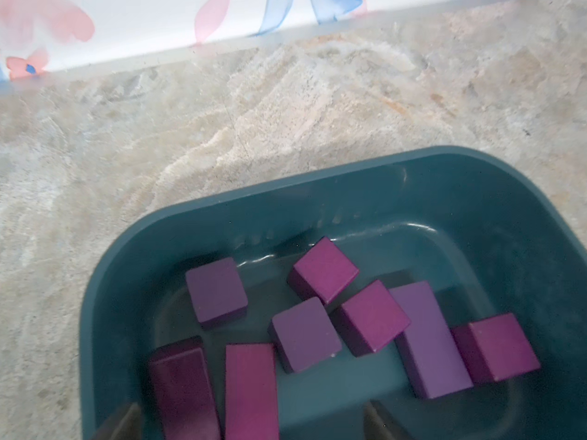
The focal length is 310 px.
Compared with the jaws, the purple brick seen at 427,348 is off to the right.
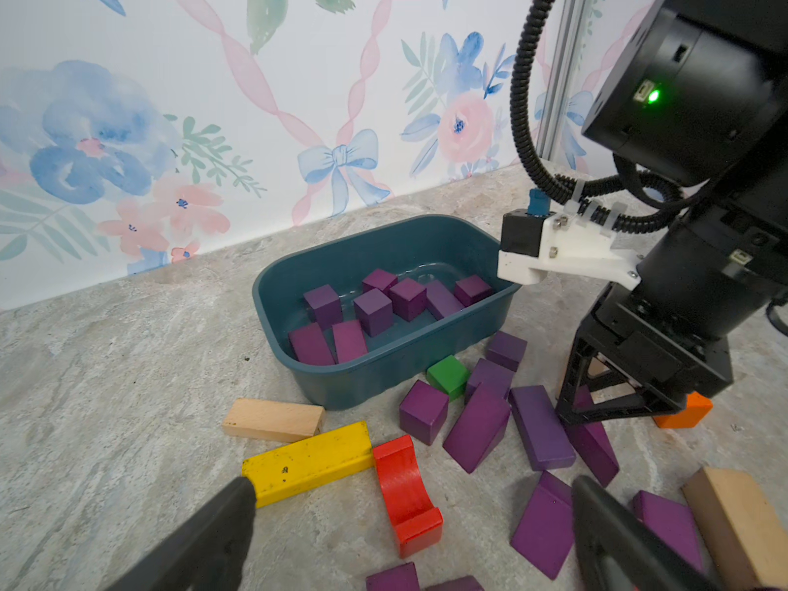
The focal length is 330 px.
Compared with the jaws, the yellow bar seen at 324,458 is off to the left.
